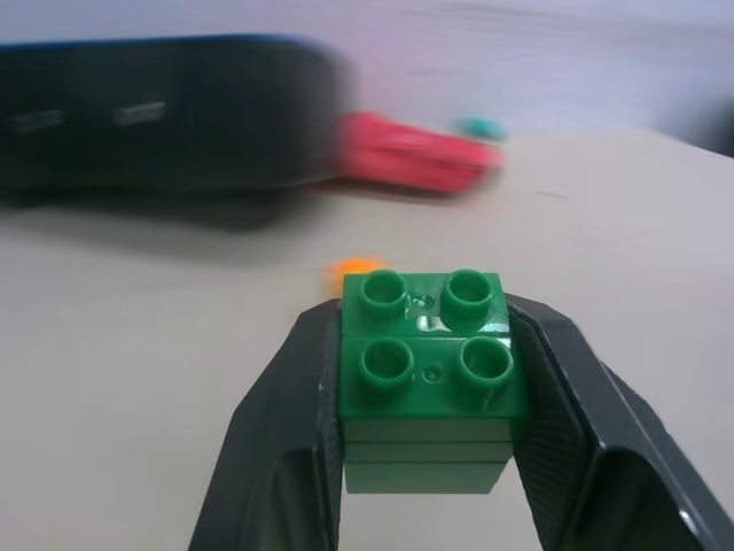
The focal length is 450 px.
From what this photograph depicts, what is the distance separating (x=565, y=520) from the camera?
6.3 centimetres

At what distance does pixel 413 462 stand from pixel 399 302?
0.030m

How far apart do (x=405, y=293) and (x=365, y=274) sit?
1.0cm

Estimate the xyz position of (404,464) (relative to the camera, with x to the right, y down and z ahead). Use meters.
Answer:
(0.007, 0.035, 0.083)

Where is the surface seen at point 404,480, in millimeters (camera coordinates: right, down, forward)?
(7, 40, 88)

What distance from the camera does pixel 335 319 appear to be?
0.273 feet

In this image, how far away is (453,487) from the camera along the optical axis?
9.1 cm

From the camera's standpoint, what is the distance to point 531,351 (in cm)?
7.3

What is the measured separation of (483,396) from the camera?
0.070m

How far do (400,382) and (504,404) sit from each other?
0.017m

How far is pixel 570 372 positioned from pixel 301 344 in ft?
0.136

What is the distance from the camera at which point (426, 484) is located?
90 millimetres

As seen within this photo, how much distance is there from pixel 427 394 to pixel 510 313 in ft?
0.075

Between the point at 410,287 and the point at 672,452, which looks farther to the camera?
the point at 410,287

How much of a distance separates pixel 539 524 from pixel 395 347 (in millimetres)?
36

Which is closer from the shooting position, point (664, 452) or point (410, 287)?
point (664, 452)

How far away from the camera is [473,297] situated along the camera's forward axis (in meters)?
0.085

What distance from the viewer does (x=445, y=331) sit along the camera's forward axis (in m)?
0.079

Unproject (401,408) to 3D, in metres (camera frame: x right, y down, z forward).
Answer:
(0.005, 0.021, 0.071)

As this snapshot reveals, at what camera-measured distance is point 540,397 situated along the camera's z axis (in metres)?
0.069
